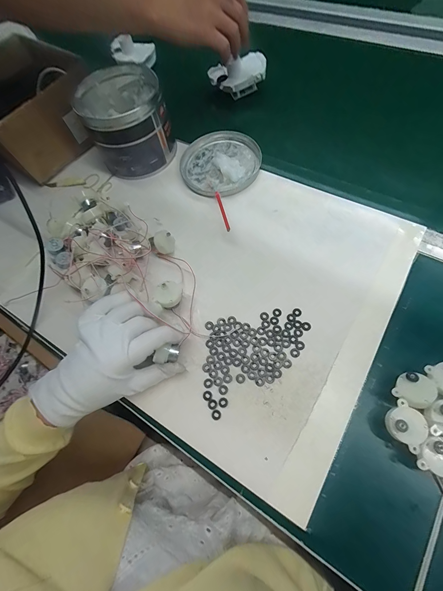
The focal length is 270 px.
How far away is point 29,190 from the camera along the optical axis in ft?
1.50

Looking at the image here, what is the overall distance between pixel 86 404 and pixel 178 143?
42.7cm

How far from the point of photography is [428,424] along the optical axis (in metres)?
0.25

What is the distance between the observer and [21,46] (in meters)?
0.44

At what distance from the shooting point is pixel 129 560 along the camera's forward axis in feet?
0.66

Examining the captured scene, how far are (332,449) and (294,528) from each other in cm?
7.9

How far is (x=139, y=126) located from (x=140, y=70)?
0.11m

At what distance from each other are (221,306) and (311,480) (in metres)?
0.20

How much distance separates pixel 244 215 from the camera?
39.0cm

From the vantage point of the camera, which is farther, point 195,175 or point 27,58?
point 27,58

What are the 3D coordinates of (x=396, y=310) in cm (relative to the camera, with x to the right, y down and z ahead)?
(20.7, 1.8, 31.6)

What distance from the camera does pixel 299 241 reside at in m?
0.37

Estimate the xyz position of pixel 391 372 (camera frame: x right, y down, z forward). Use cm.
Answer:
(18.4, 8.3, 29.0)

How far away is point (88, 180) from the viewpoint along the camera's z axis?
457 mm

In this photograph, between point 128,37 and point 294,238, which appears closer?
point 294,238

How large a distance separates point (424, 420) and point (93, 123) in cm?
52.2

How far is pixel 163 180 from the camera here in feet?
1.43

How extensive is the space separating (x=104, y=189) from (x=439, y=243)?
0.50 m

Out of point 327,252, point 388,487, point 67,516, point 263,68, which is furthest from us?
point 263,68

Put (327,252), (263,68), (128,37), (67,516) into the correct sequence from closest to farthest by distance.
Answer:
(67,516), (327,252), (263,68), (128,37)

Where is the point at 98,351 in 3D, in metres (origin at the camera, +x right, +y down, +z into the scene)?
(-0.125, 0.057, 0.273)

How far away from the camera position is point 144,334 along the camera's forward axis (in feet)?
0.95

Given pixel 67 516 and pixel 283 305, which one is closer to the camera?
pixel 67 516
